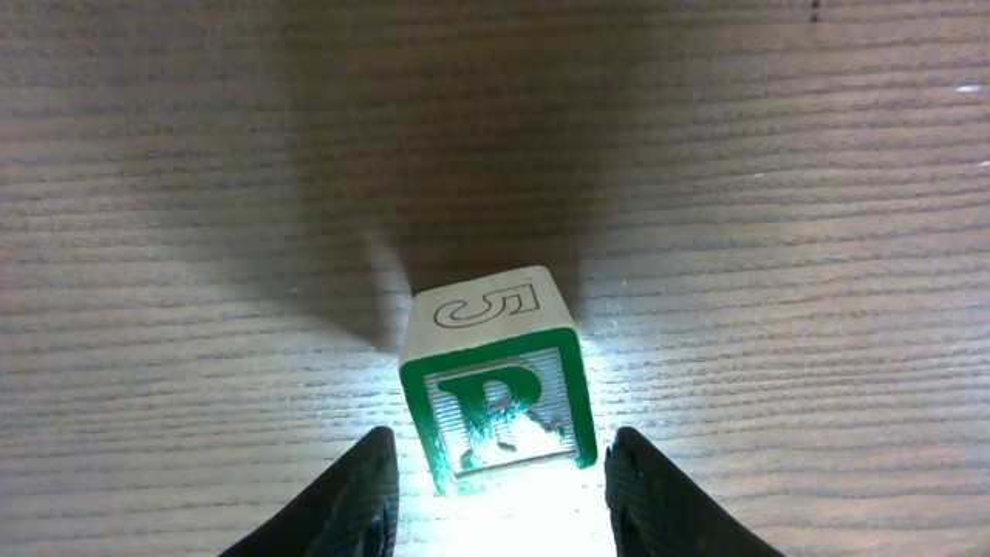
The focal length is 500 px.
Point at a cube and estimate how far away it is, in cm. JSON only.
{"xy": [489, 365], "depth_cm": 8.2}
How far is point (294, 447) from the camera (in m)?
0.121
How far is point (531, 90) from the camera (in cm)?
9.6
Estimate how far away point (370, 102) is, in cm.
9.5
